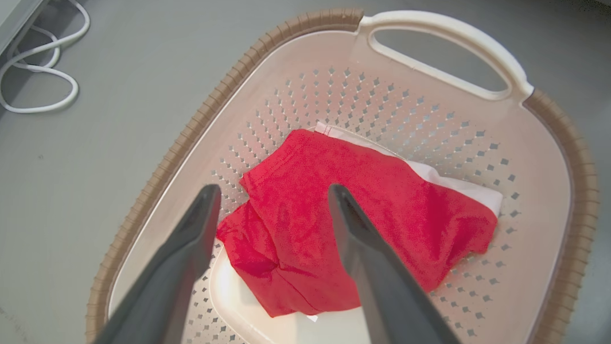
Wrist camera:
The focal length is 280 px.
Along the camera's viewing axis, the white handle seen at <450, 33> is 17.3 centimetres out.
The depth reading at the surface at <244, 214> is 27.5 centimetres.
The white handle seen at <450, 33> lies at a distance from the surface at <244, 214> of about 21.9 centimetres.
